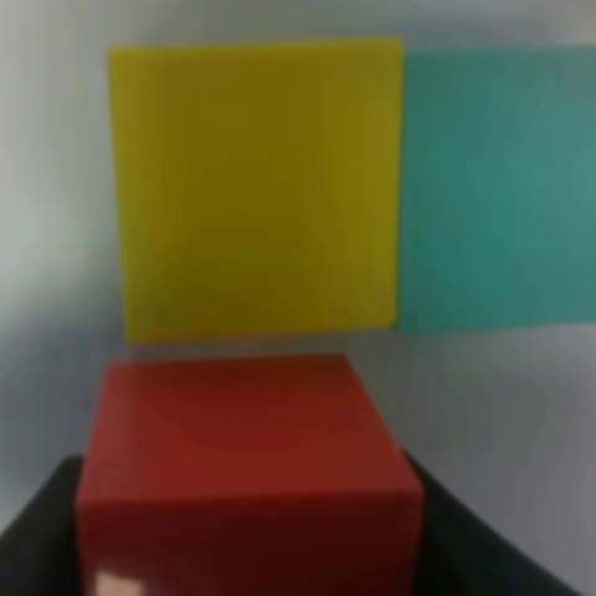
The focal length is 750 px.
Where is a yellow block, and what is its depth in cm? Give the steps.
Location: (257, 152)
Edges: (255, 45), (266, 334)
Size in pixels = sqrt((266 - 255)**2 + (334 - 45)**2) = 289 px
Actual size ~ 4.4 cm
Distance from the camera = focal length * actual size / size in pixels = 750 * 4.4 / 289 = 11.4 cm
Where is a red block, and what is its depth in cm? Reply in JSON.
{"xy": [241, 477], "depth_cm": 10.0}
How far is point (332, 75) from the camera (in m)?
0.113
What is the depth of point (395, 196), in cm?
12.0
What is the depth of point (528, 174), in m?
0.124
